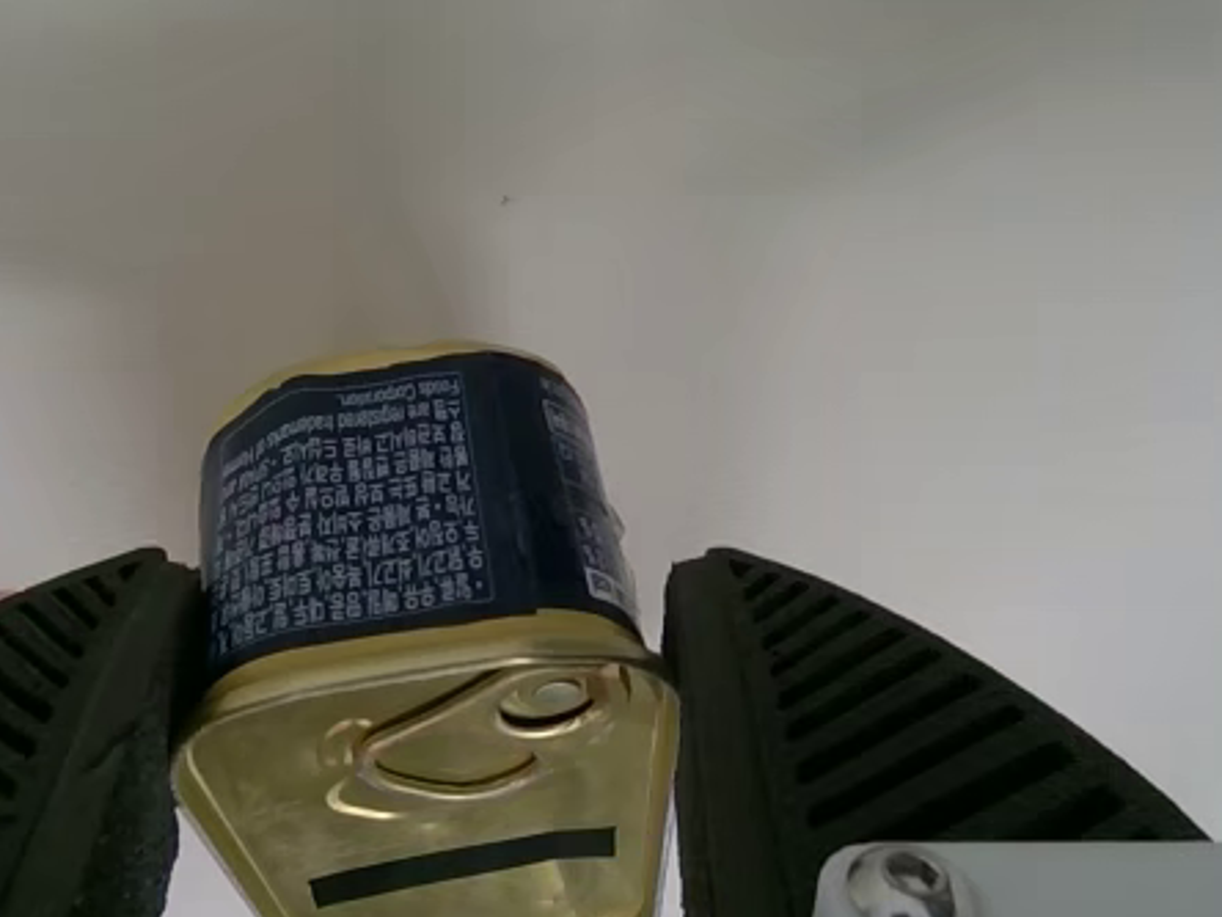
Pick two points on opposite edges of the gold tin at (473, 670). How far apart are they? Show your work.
Actual span ~ 4.8 cm
Opposite edges: (207, 670), (661, 670)
Span in the image = 661 - 207 = 454 px
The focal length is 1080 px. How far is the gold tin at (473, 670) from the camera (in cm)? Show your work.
Distance = focal length * actual span / span in the image = 1080 * 4.8 / 454 = 11.4 cm
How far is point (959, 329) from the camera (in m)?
0.212
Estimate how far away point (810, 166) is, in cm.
19.1
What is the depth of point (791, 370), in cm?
20.5
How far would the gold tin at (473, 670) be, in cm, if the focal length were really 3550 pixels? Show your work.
Distance = focal length * actual span / span in the image = 3550 * 4.8 / 454 = 37.5 cm
